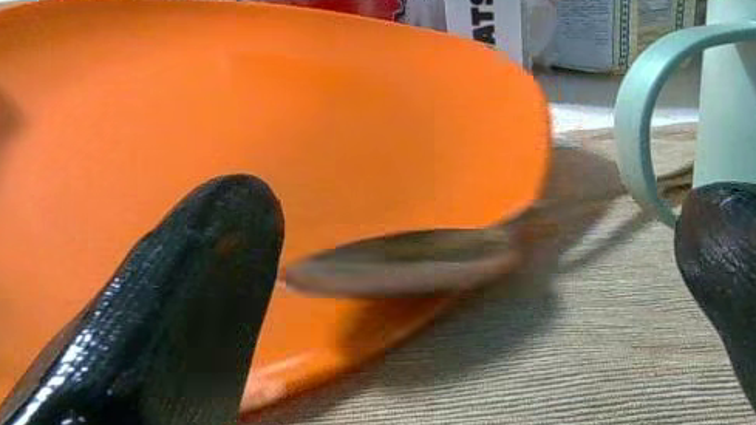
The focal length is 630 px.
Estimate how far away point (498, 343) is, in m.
0.15
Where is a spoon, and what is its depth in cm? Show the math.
Position in the image: (404, 260)
Opposite edges: (399, 234), (406, 295)
Span in pixels = √((406 − 399)² + (295 − 234)²) = 61 px
True span ≈ 1.5 cm
Depth = focal length × true span ÷ span in pixels = 630 × 1.5 ÷ 61 = 15.5 cm
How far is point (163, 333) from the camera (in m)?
0.06
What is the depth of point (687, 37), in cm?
14.4
